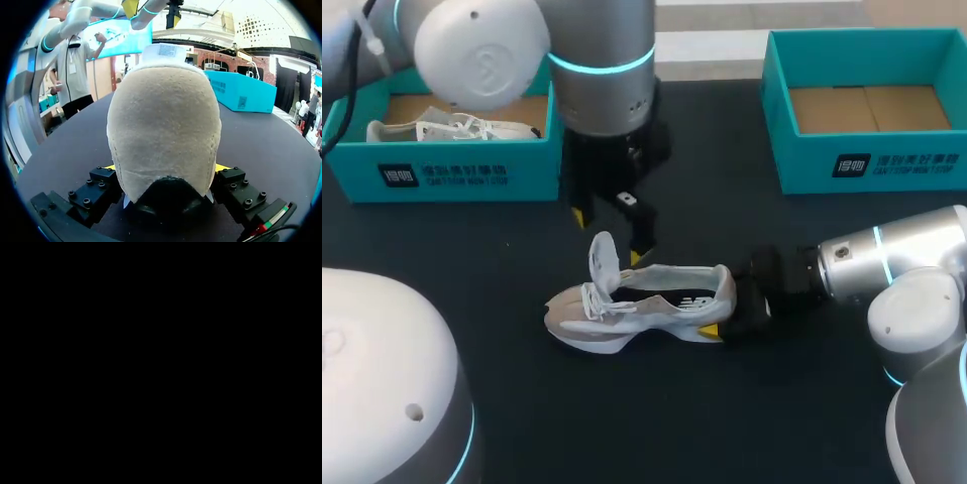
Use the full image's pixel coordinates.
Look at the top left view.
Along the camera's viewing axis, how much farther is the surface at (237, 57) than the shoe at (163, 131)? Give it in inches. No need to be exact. About 162 inches.
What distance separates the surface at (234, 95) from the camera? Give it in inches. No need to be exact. The camera is 13 inches from the surface at (234, 95).
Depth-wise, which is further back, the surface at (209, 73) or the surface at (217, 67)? The surface at (217, 67) is the farther one.
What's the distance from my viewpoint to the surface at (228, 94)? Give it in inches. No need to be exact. About 14 inches from the camera.
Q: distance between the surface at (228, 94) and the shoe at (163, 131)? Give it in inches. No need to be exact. Around 16 inches, point to point.
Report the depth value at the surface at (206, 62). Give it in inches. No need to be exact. Around 210 inches.
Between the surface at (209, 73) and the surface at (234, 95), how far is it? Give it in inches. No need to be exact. Just about 10 inches.
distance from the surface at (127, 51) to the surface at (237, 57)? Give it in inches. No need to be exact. 242 inches
